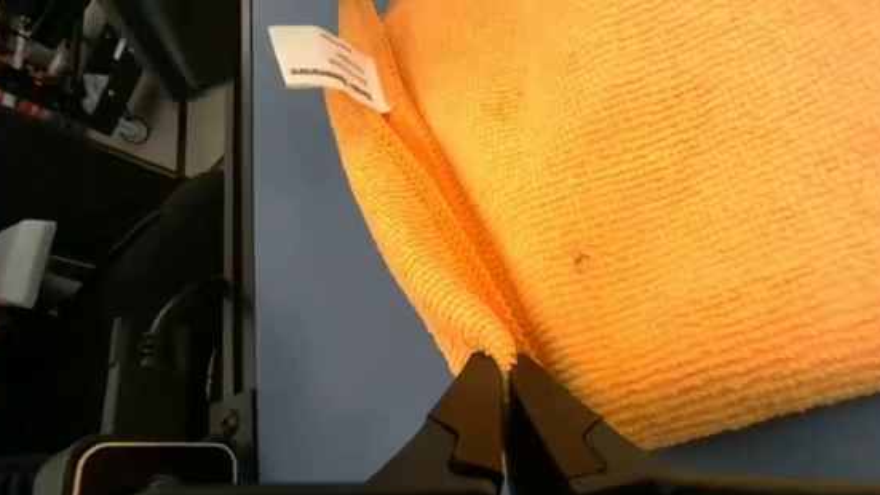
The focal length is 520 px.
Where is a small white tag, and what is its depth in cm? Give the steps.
Location: (321, 63)
Edges: (273, 49), (378, 77)
Apparent span = √((378 - 273)² + (77 - 49)²) = 109 px
True span ≈ 3.1 cm
Depth = focal length × true span / apparent span = 520 × 3.1 / 109 = 14.8 cm
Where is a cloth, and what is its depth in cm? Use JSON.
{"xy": [649, 170], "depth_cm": 11.2}
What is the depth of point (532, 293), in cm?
11.6
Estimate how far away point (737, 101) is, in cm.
10.7
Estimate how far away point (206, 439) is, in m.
0.169
